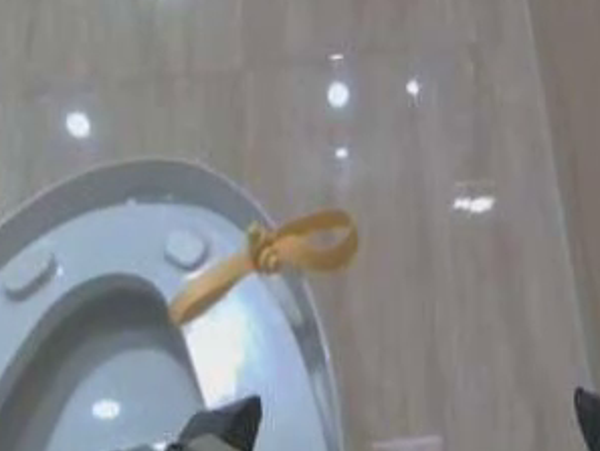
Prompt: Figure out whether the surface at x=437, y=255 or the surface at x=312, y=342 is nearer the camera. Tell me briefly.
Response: The surface at x=312, y=342, by the look of it.

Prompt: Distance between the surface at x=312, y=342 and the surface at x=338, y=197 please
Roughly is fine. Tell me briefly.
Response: Estimated: 36 centimetres.

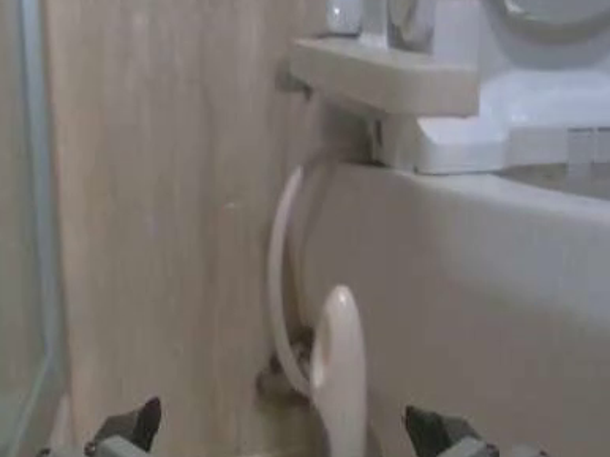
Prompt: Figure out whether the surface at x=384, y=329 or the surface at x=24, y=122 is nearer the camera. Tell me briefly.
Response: The surface at x=384, y=329, by the look of it.

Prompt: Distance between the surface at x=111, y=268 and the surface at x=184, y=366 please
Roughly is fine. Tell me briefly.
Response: Estimated: 15 centimetres.

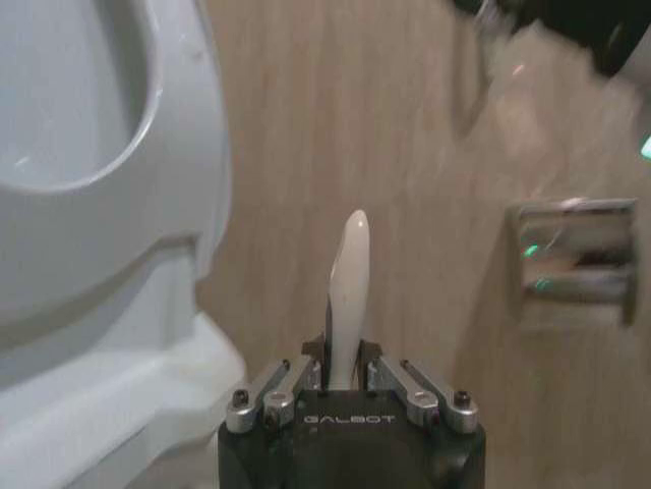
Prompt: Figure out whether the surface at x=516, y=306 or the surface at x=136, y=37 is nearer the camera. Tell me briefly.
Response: The surface at x=136, y=37, by the look of it.

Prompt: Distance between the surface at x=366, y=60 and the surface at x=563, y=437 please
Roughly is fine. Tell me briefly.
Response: Estimated: 58 centimetres.

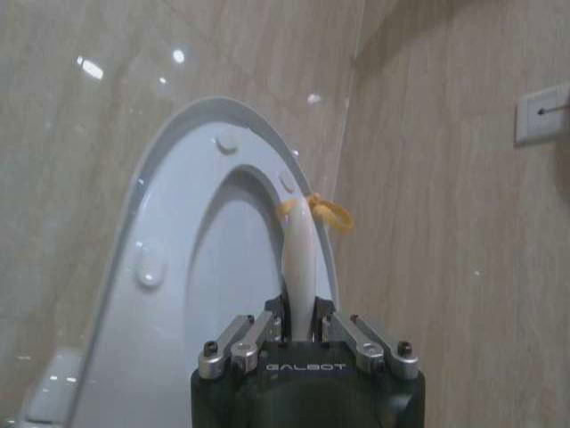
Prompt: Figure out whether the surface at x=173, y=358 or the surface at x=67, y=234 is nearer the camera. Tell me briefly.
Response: The surface at x=173, y=358, by the look of it.

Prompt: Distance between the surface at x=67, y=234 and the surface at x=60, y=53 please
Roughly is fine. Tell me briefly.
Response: Estimated: 26 centimetres.

